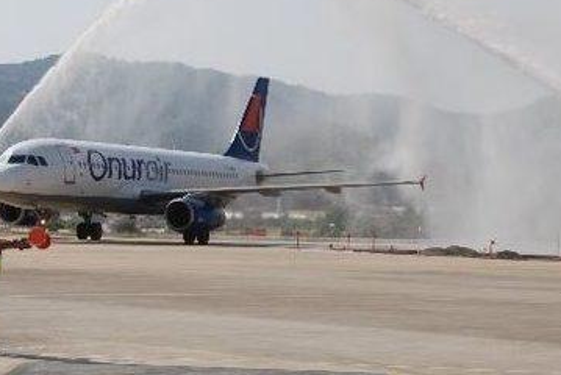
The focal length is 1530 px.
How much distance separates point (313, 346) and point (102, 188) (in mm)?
46675

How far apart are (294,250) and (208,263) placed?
16.3 meters

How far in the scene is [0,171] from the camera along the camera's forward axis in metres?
61.5

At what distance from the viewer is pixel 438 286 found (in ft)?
121

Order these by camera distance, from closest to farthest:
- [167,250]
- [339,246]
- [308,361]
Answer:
[308,361] → [167,250] → [339,246]

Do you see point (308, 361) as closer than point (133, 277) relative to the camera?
Yes

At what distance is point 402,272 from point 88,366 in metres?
28.1

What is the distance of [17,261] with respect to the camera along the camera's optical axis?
145 ft

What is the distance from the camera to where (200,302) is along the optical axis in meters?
28.6

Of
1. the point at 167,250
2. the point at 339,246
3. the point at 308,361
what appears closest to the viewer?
the point at 308,361

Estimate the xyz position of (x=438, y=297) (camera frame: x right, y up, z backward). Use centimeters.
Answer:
(330, -231, -3209)

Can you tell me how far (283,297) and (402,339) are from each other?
365 inches

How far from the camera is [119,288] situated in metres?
32.3

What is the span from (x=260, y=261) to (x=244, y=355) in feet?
101

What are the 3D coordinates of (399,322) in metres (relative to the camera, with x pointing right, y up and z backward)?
(1.91, -2.18, -24.69)

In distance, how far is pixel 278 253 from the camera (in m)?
58.0

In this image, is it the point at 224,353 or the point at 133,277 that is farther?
the point at 133,277

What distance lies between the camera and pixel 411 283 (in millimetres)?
38000

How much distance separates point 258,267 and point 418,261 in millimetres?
11592

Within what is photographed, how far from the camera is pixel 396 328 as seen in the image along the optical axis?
2341 cm

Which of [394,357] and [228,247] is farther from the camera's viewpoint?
[228,247]

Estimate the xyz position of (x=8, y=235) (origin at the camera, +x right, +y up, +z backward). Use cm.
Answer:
(-1293, -227, -7256)

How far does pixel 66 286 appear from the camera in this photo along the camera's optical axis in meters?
32.2
